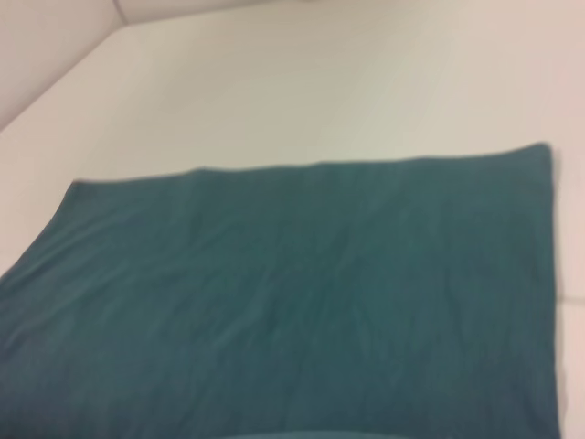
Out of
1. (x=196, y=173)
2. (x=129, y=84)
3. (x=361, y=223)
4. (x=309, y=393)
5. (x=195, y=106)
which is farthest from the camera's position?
(x=129, y=84)

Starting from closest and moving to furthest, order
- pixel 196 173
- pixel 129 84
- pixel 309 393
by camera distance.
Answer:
pixel 309 393
pixel 196 173
pixel 129 84

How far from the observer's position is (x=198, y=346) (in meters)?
0.432

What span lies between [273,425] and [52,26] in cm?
93.3

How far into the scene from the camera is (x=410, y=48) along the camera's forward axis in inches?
27.82

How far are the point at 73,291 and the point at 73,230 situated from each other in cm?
10.7

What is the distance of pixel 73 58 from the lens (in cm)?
108.0

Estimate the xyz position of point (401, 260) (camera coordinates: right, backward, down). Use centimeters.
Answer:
(8.2, -44.0, 3.1)

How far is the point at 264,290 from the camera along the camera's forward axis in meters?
0.460

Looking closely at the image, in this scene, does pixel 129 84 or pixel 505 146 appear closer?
pixel 505 146

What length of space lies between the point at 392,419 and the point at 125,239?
0.353 meters

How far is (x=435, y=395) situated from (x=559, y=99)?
341 mm

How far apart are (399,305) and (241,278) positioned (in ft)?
0.474

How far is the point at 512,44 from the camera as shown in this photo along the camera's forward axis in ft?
2.097

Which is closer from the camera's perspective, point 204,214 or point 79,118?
point 204,214

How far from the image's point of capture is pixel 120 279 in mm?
531

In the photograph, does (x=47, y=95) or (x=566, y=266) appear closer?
(x=566, y=266)

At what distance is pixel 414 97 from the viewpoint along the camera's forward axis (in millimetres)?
623

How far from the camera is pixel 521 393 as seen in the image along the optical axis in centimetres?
32.9

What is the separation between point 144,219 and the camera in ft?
1.961

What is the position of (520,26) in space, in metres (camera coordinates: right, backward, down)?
(0.263, -0.661, -0.230)

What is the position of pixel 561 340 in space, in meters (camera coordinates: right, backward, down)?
(0.163, -0.347, 0.074)

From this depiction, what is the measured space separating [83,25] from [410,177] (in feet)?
2.794
